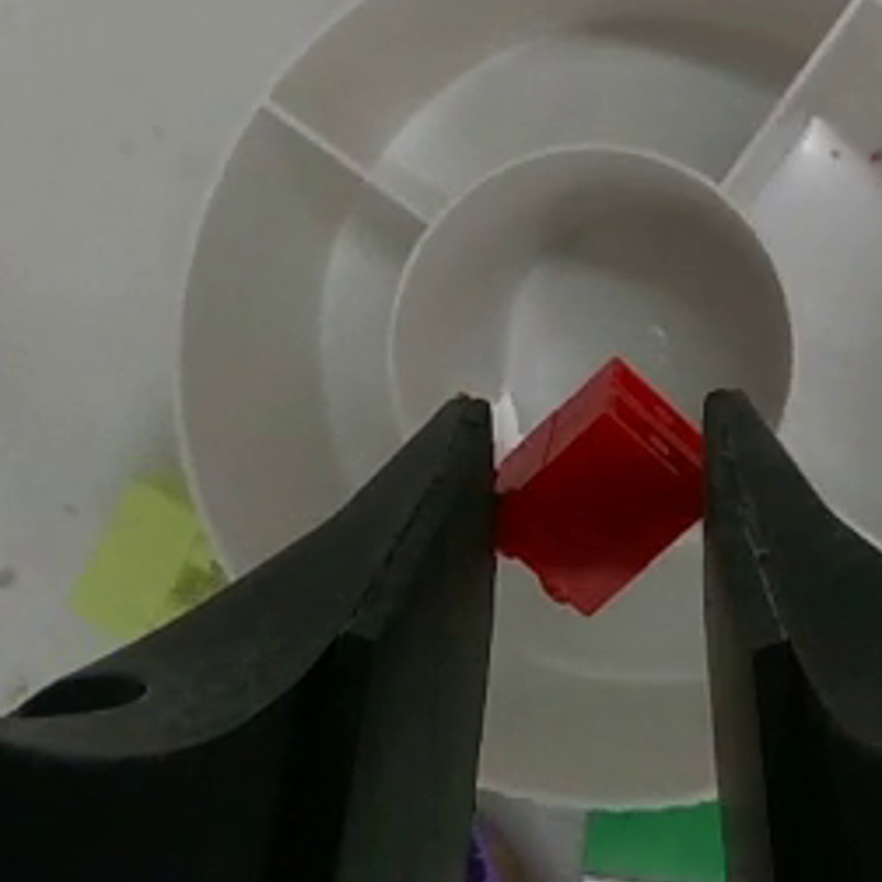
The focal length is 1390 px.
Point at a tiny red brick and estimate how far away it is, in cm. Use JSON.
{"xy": [600, 491], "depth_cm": 14.7}
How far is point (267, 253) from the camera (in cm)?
26.4
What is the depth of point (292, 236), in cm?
27.3
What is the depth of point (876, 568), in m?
0.095
